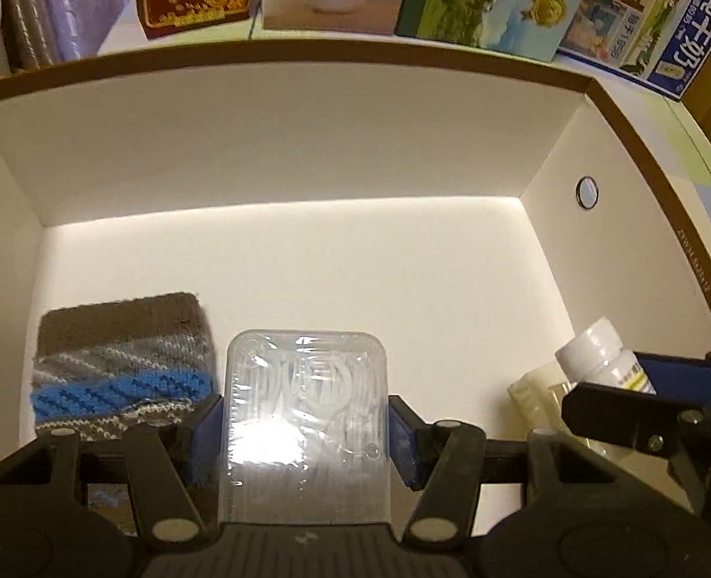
1. what is distance of pixel 68,25 to the camera
In millimetres, please.
roughly 975 mm
2. What's the camera depth reading for pixel 91,378 in millimetres?
roughly 169 mm
3. How far does pixel 552,300 lie from the point of view of this shot in millimetres?
roughly 272 mm
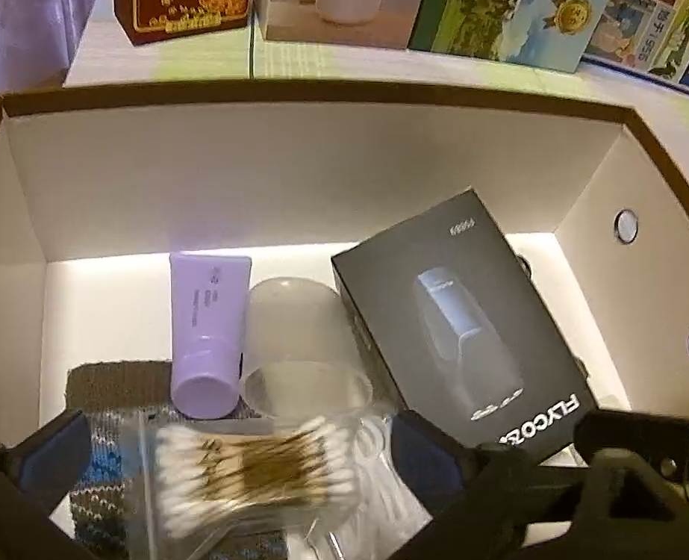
4. what is distance of pixel 21,316 to the camera
In millimetres, please.
roughly 213 mm
5. What's the camera depth reading for pixel 37,364 in millimetres?
roughly 232 mm
6. How far does pixel 186,266 lie from the point of view of this shot in millimetres?
roughly 280 mm
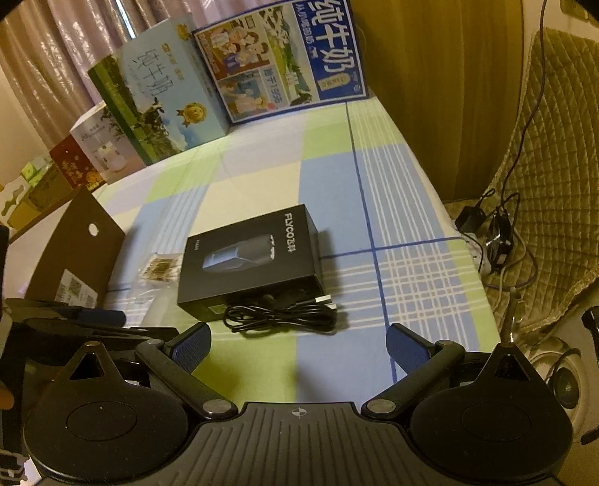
7. what is distance of pixel 517,204 to the camera
In millimetres, please.
roughly 519 mm
8. What's the camera depth reading for pixel 366,379 in millimetres?
roughly 189 mm
9. How far does pixel 192,277 lie from the point of view of this shot in millimetres?
roughly 237 mm
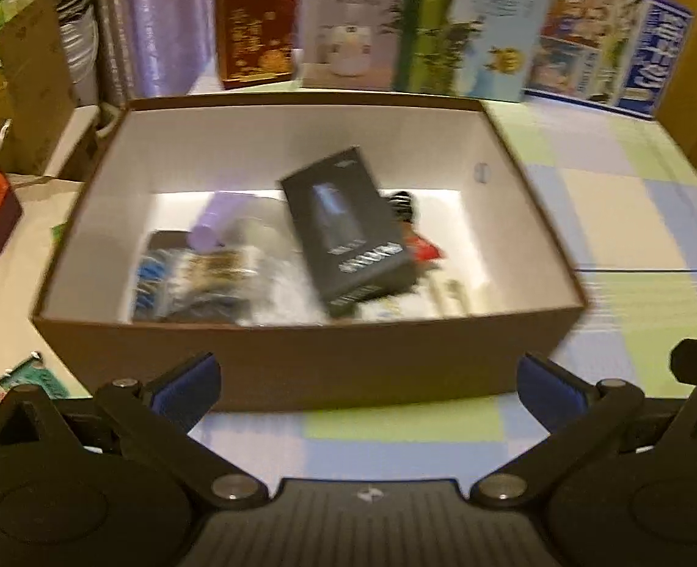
10. what is distance of pixel 665,304 to the camera
In millimetres, please.
roughly 401 mm
11. What's the camera depth reading for pixel 366,358 in millimetres?
roughly 262 mm
12. How far does pixel 322,115 lie from the point of view of this shot in millimetres?
roughly 394 mm
